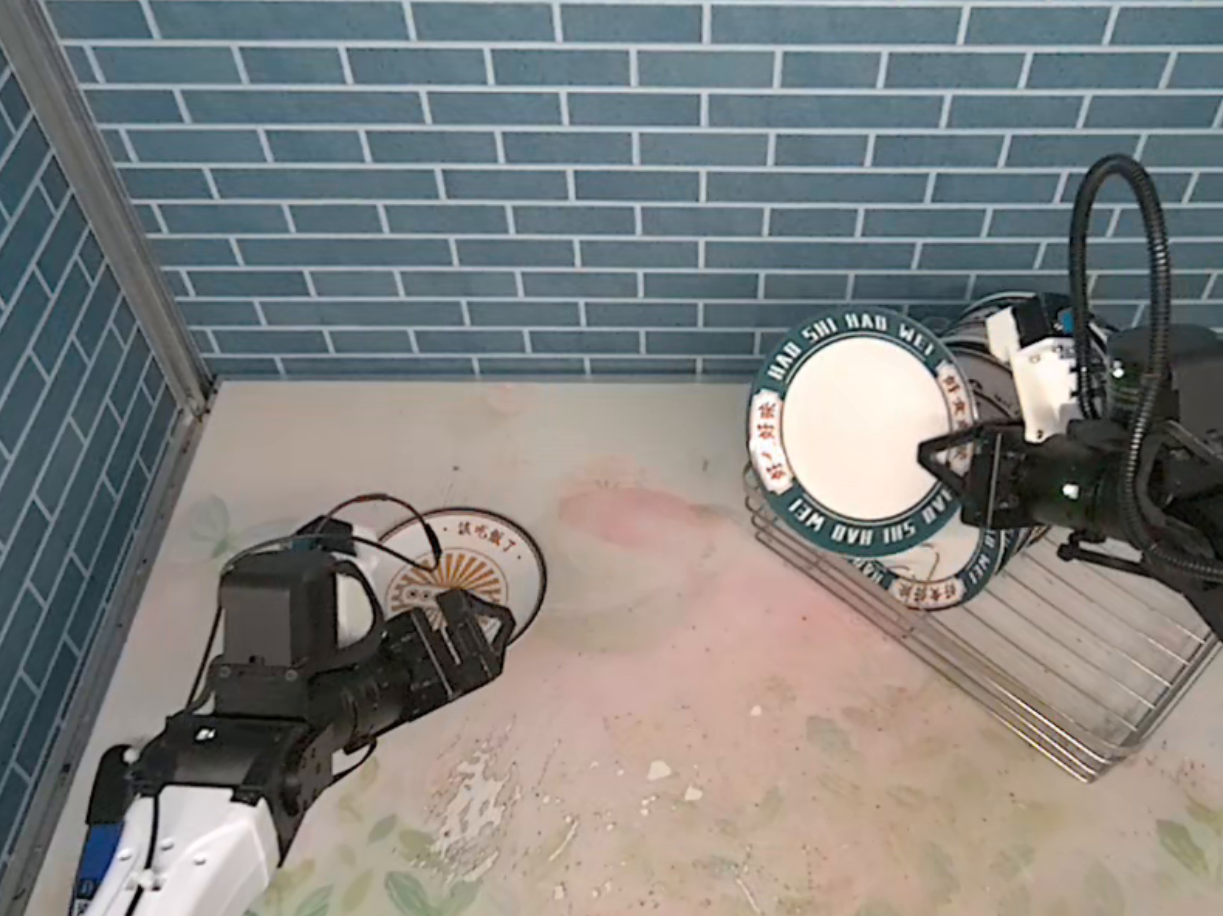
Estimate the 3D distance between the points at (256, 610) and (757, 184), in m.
0.65
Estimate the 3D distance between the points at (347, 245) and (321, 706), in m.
0.61
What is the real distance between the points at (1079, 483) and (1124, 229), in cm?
54.7
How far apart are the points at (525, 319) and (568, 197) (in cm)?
16.8
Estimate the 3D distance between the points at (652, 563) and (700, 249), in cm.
32.0
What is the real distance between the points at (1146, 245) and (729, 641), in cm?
56.5
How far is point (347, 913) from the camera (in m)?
0.87
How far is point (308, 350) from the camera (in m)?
1.25
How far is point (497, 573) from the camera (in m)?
1.07
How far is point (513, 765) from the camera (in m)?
0.95
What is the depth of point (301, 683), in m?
0.62
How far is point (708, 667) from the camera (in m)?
1.01
